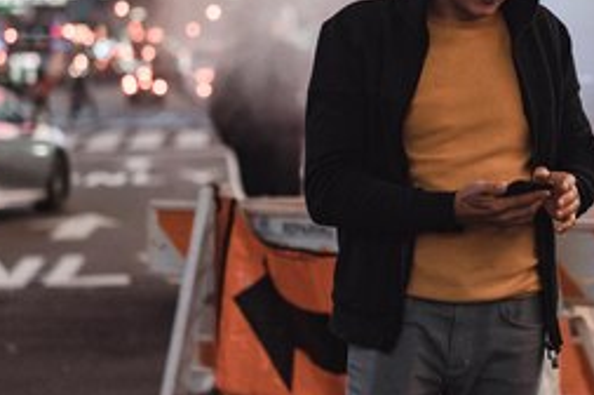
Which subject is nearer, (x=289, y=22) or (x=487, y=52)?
(x=487, y=52)

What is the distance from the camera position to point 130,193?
20.5 m

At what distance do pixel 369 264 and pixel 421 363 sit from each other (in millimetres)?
186

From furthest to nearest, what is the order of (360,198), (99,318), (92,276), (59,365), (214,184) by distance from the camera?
(92,276) > (99,318) > (59,365) > (214,184) > (360,198)

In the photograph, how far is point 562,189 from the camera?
10.4 feet

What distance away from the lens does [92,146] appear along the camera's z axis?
106ft

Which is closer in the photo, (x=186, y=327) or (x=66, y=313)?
(x=186, y=327)

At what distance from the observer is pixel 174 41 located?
18.4 m

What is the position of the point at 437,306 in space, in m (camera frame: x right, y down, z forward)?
(0.23, 0.18, 3.29)

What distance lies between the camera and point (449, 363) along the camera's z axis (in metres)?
3.32

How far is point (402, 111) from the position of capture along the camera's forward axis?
3.30 metres

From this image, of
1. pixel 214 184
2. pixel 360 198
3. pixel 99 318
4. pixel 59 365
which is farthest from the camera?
pixel 99 318

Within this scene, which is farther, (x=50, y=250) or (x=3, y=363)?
(x=50, y=250)

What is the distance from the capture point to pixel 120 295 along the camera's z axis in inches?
460

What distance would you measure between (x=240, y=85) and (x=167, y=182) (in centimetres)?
1245

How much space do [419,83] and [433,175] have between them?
0.16 m

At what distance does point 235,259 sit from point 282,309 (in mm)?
232

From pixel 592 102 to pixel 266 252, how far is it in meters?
3.53

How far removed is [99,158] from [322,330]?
22932 mm

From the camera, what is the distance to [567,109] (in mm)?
3492

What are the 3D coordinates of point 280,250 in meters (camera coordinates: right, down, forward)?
(-0.05, 0.15, 5.70)

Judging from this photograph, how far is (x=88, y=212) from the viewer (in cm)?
1806

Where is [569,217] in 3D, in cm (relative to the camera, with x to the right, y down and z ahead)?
(44, 3, 322)
